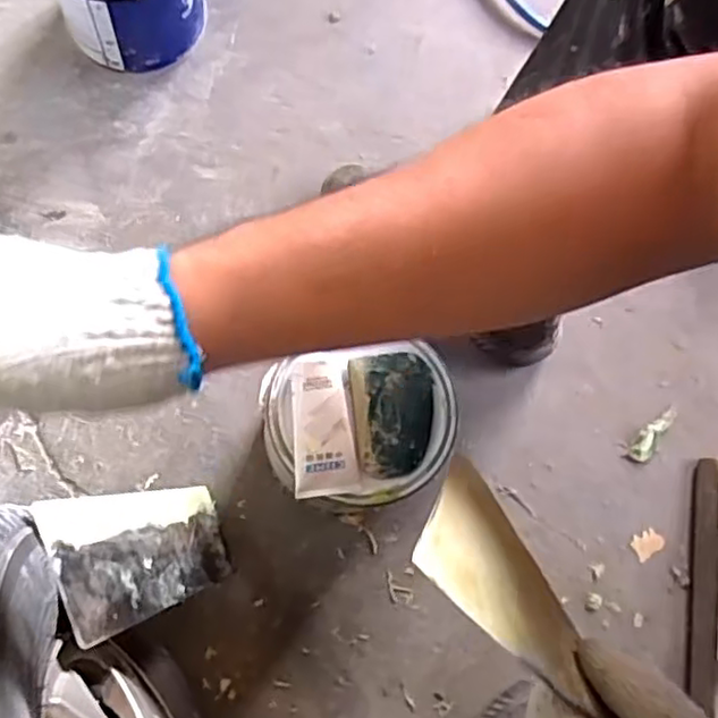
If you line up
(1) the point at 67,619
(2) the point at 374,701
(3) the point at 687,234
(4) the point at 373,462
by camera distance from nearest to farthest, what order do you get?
(3) the point at 687,234 → (1) the point at 67,619 → (4) the point at 373,462 → (2) the point at 374,701

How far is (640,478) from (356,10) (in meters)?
0.585

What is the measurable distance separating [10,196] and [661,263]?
65.6 centimetres

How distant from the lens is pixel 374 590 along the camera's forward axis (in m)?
0.704

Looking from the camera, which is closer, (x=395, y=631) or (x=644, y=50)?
(x=644, y=50)

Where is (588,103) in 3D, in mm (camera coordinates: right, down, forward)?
(87, -97, 305)

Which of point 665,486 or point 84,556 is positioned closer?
point 84,556

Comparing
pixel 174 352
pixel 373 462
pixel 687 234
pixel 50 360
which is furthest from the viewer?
pixel 373 462

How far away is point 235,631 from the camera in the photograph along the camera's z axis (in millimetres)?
680

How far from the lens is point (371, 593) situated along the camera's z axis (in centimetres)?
70.3

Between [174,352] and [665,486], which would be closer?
[174,352]

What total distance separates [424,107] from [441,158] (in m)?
0.576

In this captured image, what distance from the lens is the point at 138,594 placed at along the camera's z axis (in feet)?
1.575

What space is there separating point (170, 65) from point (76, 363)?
672mm

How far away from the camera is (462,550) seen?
0.279 meters

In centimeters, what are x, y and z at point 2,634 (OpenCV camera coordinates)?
(-14.9, 11.6, 29.1)

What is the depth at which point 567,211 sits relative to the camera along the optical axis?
0.294 m

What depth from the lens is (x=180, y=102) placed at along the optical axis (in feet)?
2.652

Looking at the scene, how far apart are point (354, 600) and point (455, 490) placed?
435 millimetres

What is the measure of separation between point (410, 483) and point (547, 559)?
22.8 cm

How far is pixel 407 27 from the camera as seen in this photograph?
0.854m

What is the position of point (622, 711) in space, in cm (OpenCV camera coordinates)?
(10.0, 13.6, 28.8)

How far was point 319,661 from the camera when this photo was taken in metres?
0.681
